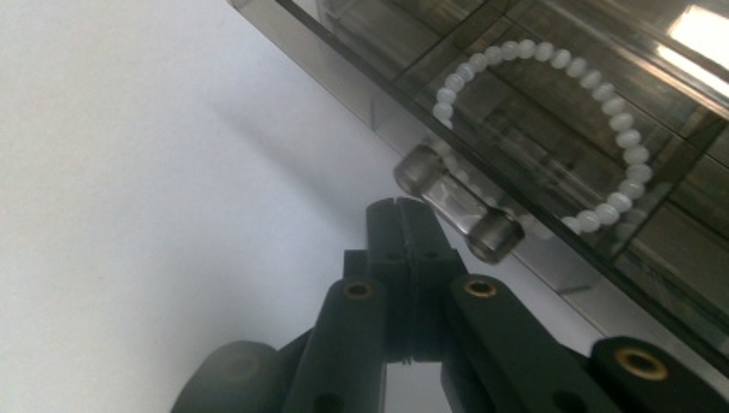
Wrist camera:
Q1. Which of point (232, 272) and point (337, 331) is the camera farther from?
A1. Point (232, 272)

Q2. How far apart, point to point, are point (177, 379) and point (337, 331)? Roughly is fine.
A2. 0.15 m

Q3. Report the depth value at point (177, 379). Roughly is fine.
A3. 0.17 m

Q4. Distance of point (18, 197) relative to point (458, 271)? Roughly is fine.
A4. 0.24 m

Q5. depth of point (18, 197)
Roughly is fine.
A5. 0.20 m

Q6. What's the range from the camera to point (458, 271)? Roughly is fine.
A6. 0.08 m

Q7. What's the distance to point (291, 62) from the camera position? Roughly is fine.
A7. 0.21 m

